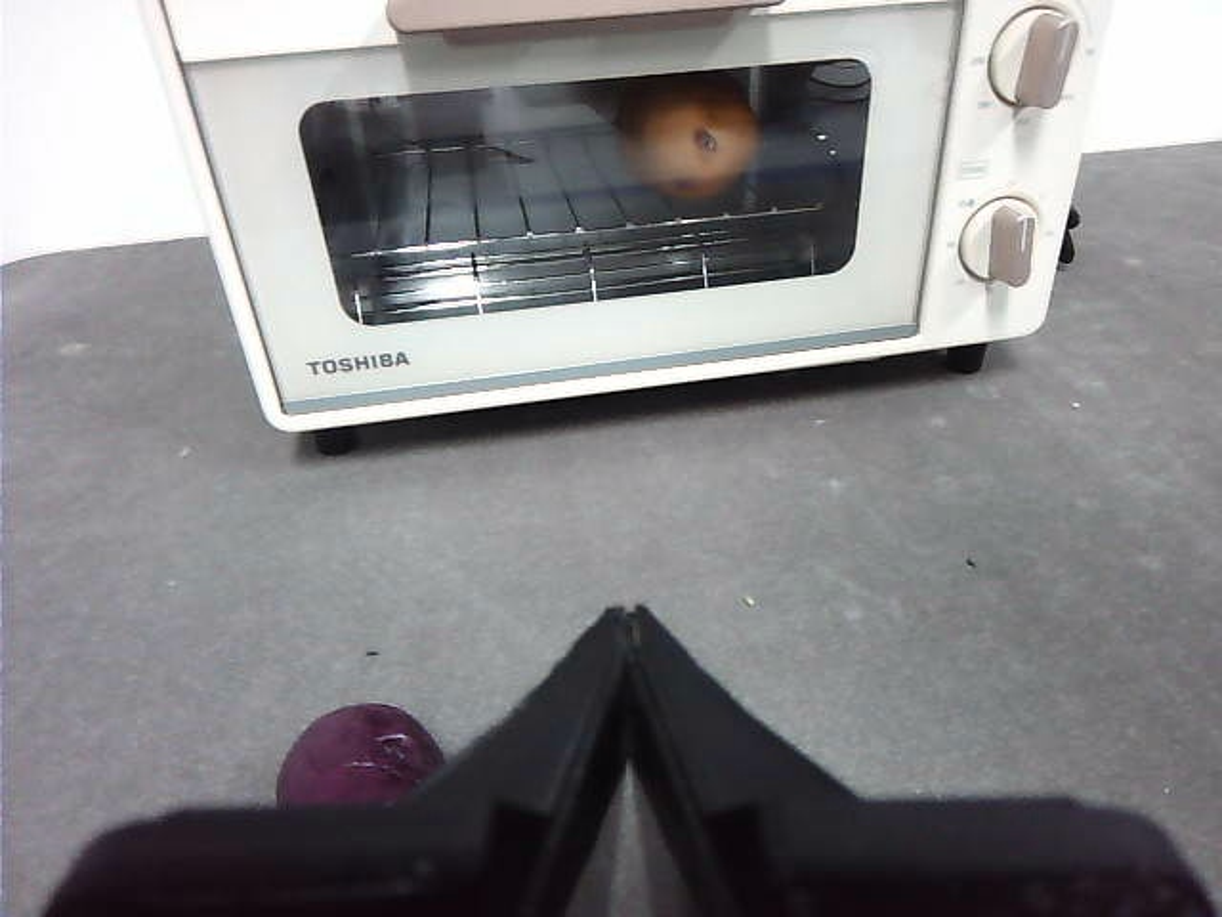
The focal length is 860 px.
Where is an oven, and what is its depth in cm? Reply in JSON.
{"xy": [791, 186], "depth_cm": 36.7}
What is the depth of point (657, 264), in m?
0.38
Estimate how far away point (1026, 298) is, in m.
0.41
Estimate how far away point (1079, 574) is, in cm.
31.4
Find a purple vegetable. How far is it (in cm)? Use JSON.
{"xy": [367, 753], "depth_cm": 21.2}
